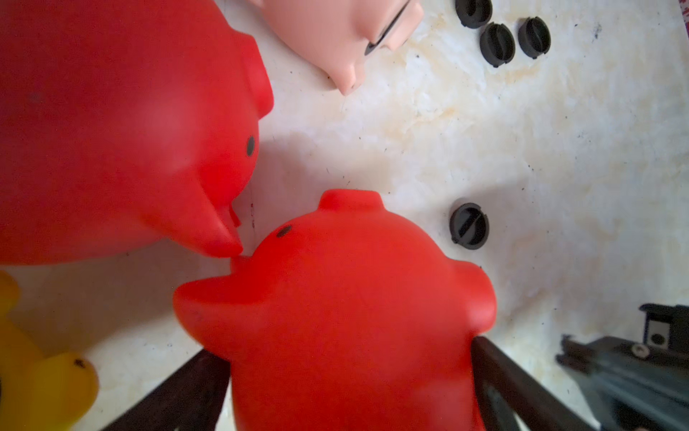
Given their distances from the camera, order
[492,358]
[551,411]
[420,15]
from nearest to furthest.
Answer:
[551,411], [492,358], [420,15]

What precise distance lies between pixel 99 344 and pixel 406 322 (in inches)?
6.39

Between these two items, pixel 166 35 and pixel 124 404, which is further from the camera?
pixel 124 404

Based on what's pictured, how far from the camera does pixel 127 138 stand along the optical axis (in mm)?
62

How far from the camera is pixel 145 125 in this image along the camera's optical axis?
6.3 cm

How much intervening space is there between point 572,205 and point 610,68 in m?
0.169

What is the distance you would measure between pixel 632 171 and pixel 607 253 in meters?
0.102

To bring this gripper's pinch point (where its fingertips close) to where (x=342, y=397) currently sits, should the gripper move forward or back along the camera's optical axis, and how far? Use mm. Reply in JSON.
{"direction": "back", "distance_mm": 26}

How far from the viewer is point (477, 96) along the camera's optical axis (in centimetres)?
21.5

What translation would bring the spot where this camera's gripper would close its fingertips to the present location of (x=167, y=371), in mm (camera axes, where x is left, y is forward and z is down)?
(101, 41, 33)

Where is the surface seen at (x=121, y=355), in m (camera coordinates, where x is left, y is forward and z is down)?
(0.122, 0.130, 0.072)

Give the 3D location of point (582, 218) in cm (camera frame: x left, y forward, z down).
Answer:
(-23.9, 24.5, 0.5)

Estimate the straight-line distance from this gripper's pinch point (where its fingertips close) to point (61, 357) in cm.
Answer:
12.1

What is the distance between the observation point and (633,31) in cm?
29.2

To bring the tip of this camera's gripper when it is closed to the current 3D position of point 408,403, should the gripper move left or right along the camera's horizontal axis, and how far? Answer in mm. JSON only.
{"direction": "right", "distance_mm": 18}

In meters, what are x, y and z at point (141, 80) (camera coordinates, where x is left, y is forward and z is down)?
(0.052, 0.061, -0.032)

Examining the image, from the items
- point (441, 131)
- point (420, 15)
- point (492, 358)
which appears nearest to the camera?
point (492, 358)

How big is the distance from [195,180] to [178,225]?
0.048 ft

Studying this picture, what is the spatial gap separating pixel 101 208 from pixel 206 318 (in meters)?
0.040

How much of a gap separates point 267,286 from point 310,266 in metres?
0.015

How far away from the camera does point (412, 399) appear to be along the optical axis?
0.073 metres

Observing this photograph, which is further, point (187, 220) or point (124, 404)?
point (124, 404)

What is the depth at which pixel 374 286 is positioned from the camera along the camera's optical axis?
0.254 feet

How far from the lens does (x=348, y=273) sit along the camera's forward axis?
78 mm

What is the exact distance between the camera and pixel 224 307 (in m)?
0.073

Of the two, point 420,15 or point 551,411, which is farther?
point 420,15

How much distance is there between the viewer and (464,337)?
8.4 cm
